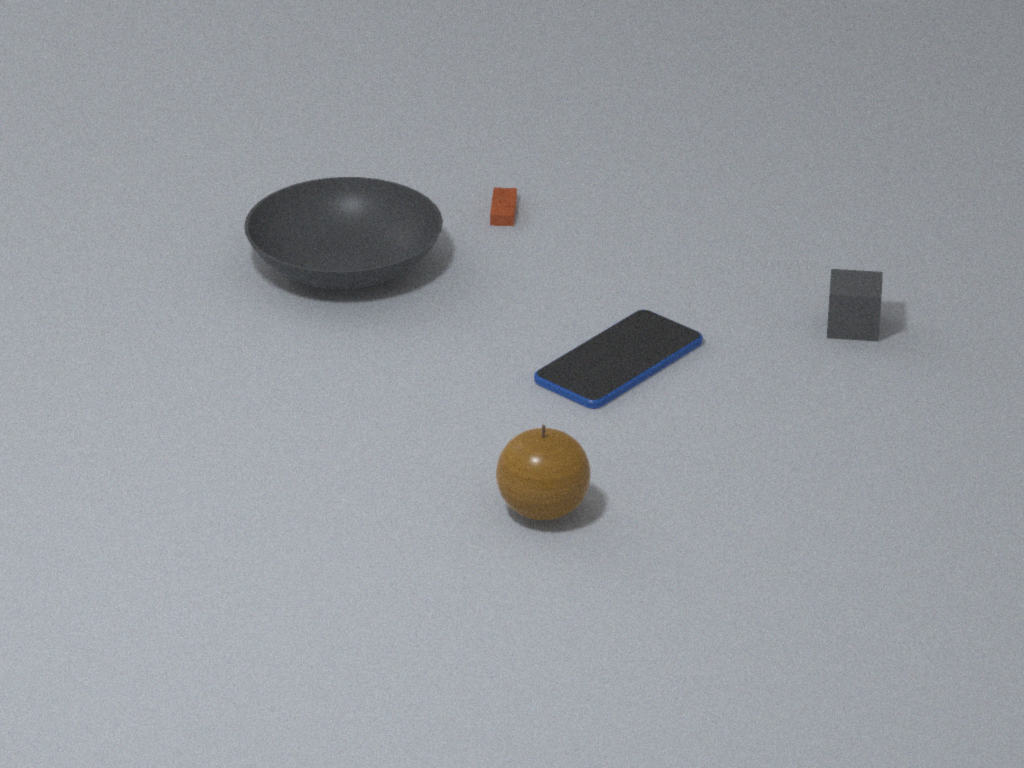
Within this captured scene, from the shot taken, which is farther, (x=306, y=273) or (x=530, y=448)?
(x=306, y=273)

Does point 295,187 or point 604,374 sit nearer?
point 604,374

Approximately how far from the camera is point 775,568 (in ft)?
7.416

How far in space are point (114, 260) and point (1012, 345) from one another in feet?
2.511

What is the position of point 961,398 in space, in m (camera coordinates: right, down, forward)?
(0.358, 0.012, 2.460)

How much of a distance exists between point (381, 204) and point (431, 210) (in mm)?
58

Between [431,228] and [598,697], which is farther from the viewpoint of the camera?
[431,228]

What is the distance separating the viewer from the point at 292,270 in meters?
2.564

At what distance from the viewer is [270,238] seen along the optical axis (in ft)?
8.685

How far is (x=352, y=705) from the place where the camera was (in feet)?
6.961

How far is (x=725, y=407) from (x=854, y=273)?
185 millimetres

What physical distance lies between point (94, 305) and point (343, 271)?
0.215 meters

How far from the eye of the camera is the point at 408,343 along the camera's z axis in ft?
8.312

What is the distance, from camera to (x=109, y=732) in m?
2.096

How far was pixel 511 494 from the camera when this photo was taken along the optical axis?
228.7 cm

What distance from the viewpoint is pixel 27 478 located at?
236.3 centimetres

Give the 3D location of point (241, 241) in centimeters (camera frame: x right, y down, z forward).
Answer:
(-23.5, -12.4, 268.0)

